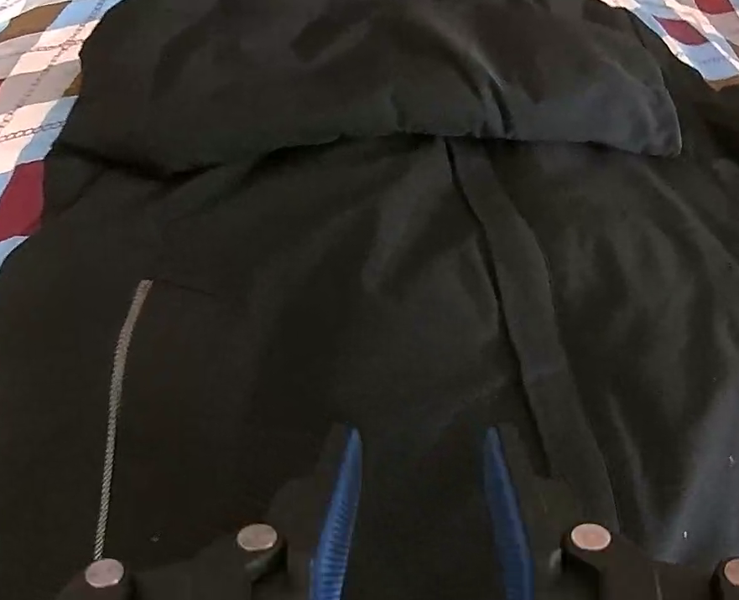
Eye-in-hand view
large black jacket position in the image: [428, 232]
distance from camera to the surface at [724, 443] (cm): 17.6
